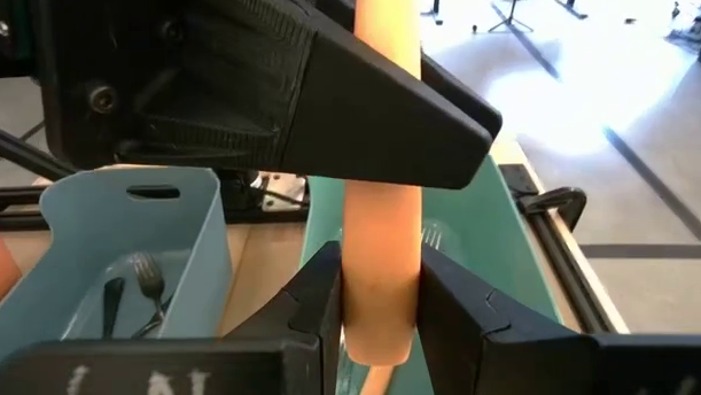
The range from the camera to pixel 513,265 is 30.0 cm.
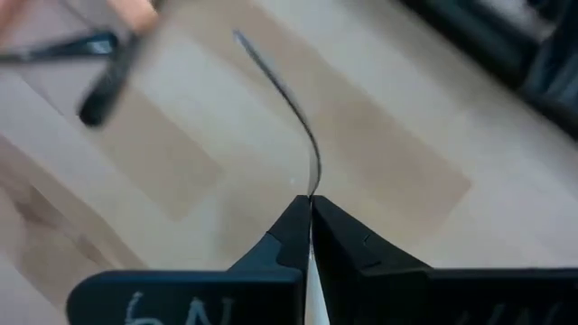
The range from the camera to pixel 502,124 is 16.6 cm.
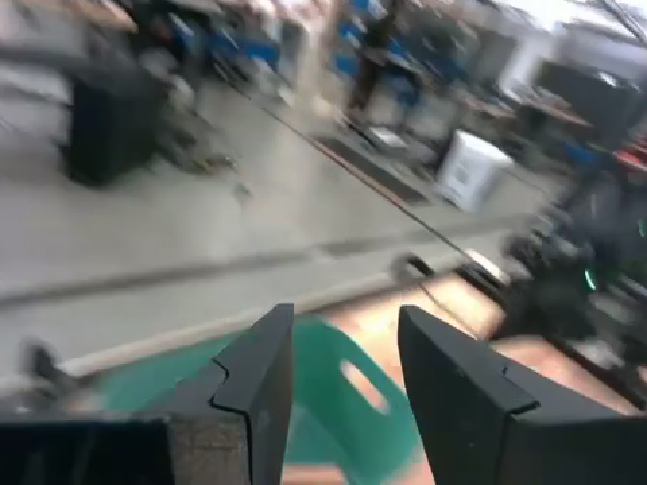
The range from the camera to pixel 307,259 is 254.0 cm.
